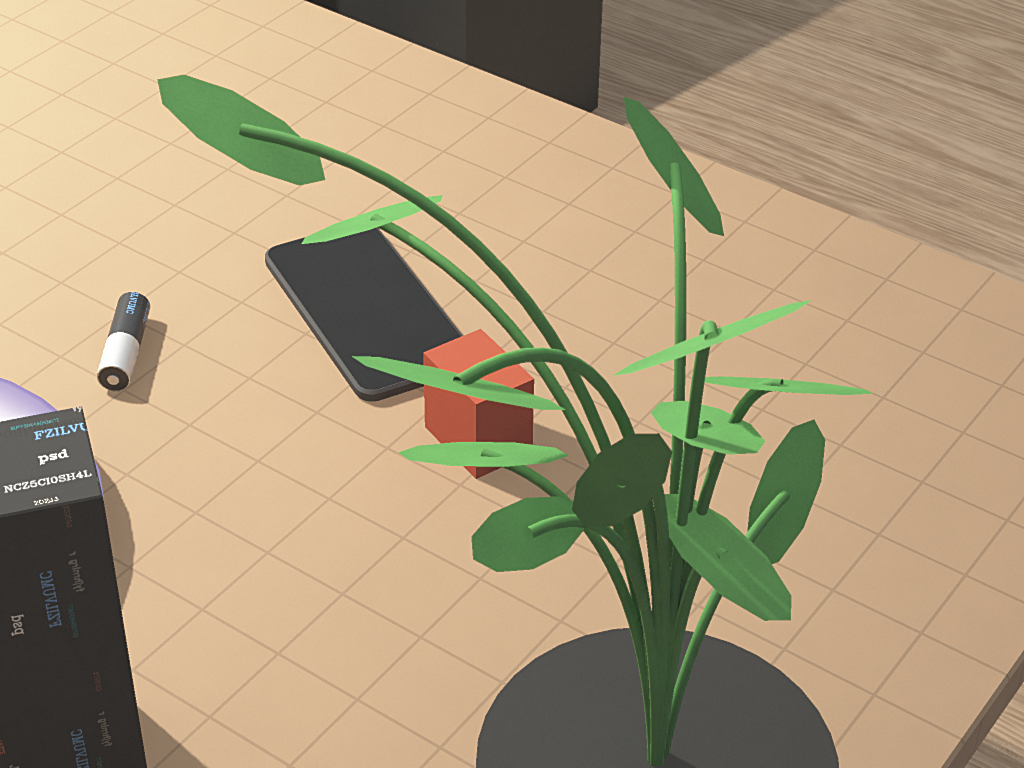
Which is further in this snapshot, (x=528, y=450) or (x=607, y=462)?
(x=528, y=450)

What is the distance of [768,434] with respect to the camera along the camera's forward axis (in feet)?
3.536

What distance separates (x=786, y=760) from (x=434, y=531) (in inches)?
12.02

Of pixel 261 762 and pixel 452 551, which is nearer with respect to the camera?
pixel 261 762

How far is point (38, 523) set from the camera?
30.52 inches

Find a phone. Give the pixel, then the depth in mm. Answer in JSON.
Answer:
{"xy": [362, 306], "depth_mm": 1143}

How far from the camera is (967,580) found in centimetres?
99.8

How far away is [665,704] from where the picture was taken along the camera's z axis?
2.393 ft

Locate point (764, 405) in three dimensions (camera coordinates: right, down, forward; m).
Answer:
(0.136, 0.012, 1.096)

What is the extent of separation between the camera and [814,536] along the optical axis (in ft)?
3.345

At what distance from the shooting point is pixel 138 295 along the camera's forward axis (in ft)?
3.719

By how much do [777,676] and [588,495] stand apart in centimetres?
21.2

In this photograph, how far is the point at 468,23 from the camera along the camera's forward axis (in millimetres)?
2412

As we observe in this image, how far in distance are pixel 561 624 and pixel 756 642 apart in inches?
3.66

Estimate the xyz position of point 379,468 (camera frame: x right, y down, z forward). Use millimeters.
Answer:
(-69, 44, 1054)

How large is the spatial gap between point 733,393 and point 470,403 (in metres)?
0.163

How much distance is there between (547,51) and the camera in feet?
8.514
